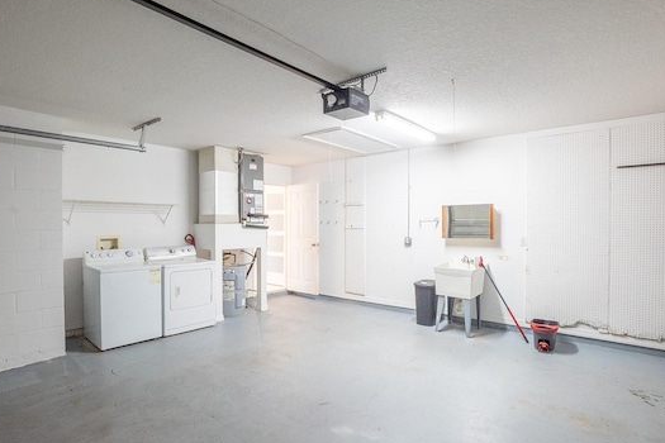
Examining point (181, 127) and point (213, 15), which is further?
point (181, 127)

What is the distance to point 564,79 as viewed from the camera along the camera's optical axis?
288 centimetres

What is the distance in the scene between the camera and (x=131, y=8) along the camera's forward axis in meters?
1.90

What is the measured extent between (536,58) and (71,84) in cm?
357

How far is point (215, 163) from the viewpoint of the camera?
5.05m

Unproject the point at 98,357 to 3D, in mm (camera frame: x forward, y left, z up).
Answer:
(3622, 2474, -1439)

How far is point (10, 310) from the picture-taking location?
3.36 m

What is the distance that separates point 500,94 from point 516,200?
187 centimetres

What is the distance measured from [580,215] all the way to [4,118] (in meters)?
6.20

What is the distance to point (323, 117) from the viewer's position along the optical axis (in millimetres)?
3844

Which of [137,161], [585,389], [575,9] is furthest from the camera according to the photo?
[137,161]

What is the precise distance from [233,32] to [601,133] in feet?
13.4

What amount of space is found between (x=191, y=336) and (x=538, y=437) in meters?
3.76

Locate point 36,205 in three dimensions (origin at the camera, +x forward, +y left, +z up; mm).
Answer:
(3544, 3036, 159)

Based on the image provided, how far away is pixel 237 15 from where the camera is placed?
1980mm

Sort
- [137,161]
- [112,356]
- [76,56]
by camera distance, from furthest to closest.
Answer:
[137,161]
[112,356]
[76,56]

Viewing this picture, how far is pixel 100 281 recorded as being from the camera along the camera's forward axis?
12.3 ft

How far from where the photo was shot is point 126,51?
235 cm

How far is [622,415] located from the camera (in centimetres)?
257

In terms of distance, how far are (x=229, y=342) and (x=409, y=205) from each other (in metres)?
3.25

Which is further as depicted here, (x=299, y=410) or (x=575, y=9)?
(x=299, y=410)

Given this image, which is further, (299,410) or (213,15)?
(299,410)

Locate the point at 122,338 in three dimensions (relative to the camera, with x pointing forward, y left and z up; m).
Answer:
(3.91, 2.39, -1.33)
